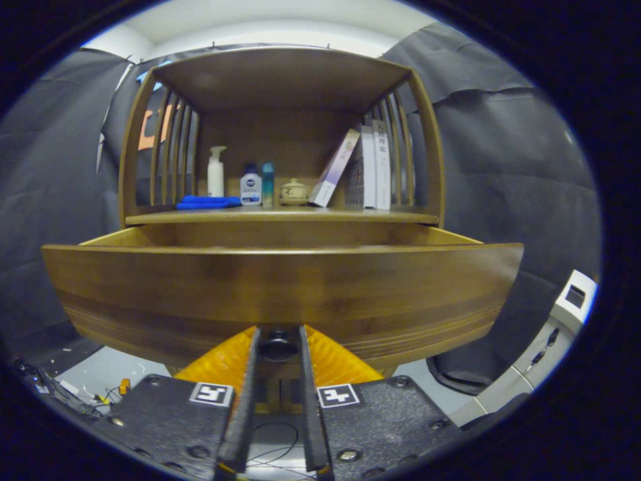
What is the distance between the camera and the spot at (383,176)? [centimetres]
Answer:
around 48.5cm
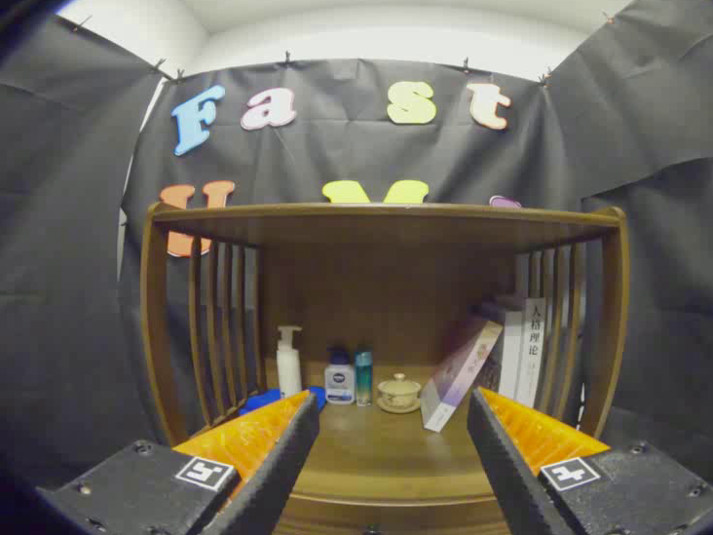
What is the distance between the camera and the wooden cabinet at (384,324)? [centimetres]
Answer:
around 62.6cm
